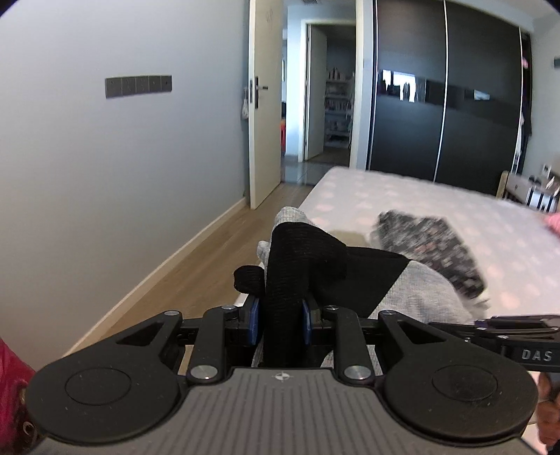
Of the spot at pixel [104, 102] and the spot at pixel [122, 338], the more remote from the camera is the spot at pixel [104, 102].
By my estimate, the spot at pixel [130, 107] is 87.0 cm from the camera.
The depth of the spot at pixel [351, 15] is 237.4 cm.
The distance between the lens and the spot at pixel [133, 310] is 103.6 cm.
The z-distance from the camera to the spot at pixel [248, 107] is 165.7 cm.
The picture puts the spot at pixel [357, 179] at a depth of 139.5 cm.
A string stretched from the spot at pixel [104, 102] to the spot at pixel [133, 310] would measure 92.4 cm.
